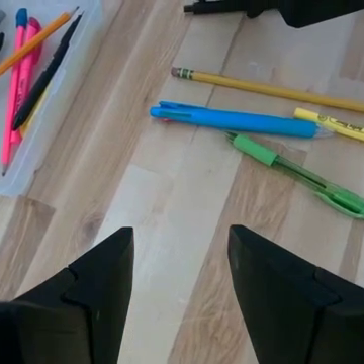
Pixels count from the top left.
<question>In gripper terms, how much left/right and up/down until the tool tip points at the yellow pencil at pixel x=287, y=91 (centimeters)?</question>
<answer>The in-plane displacement between the gripper axis and the yellow pencil at pixel x=287, y=91 amounts to 10.1 cm to the right and 3.6 cm up.</answer>
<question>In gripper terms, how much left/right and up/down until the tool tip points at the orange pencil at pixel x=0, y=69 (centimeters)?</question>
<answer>The in-plane displacement between the gripper axis and the orange pencil at pixel x=0, y=69 amounts to 15.7 cm to the left and 5.3 cm up.</answer>
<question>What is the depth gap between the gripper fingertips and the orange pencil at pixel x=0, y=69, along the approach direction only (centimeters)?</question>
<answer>Projected onto the approach axis, the distance from the fingertips to the orange pencil at pixel x=0, y=69 comes to 23.4 cm.</answer>
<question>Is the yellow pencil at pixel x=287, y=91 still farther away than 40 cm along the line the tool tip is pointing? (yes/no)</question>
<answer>no</answer>
